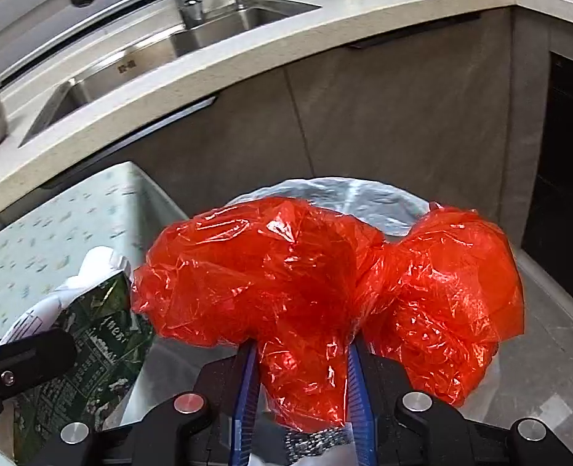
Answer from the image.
farther target (the surface at (407, 332), the surface at (431, 21)) = surface at (431, 21)
range the surface at (431, 21) to the surface at (292, 184) (inches) = 18.0
farthest of the surface at (324, 300) and the surface at (292, 184) = surface at (292, 184)
depth at the surface at (167, 95) (inches) = 18.6
depth of the surface at (532, 319) (inches) = 34.3
viewer distance to the surface at (44, 180) (inches) = 18.4
